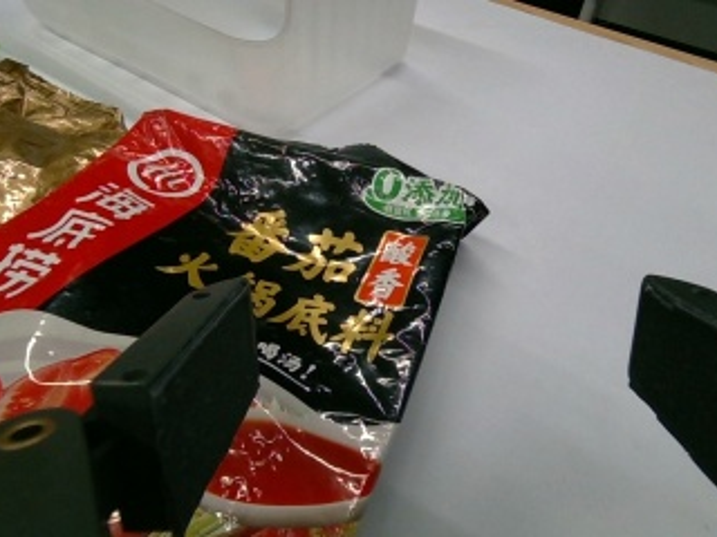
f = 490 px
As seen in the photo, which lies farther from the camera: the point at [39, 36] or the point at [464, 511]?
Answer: point at [39, 36]
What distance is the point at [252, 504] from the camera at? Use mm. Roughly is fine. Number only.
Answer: 112
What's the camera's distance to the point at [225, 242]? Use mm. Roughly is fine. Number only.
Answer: 174
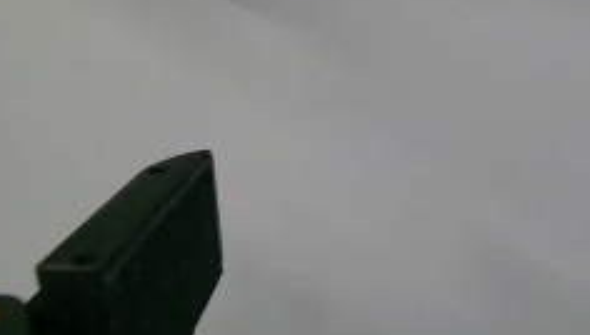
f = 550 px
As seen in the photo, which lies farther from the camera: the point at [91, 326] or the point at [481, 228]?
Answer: point at [481, 228]
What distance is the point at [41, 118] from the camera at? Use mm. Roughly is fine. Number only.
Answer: 209
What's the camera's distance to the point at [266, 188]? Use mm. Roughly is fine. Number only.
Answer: 183
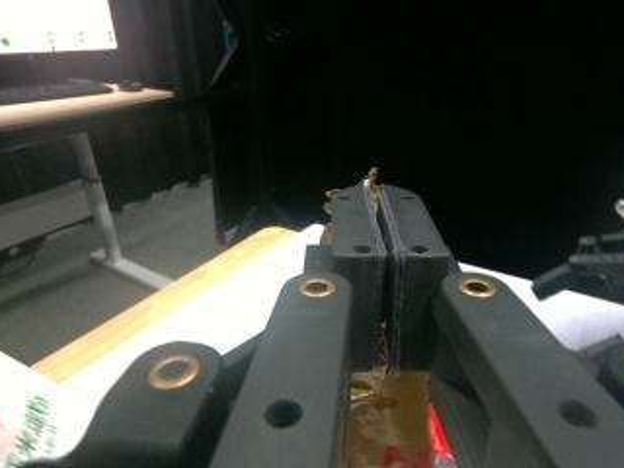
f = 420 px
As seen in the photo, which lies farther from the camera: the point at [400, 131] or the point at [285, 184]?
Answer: point at [285, 184]
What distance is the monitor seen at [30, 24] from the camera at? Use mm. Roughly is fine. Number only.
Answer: 1449
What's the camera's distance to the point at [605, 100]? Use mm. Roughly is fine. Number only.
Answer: 817
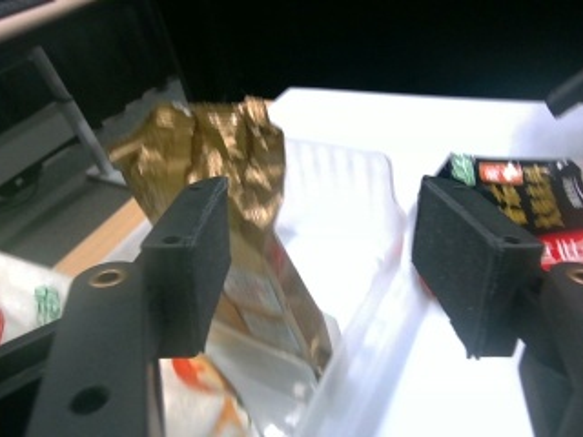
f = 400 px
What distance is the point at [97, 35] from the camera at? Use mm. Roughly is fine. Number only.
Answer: 2105
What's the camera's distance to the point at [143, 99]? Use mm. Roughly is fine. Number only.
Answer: 2449
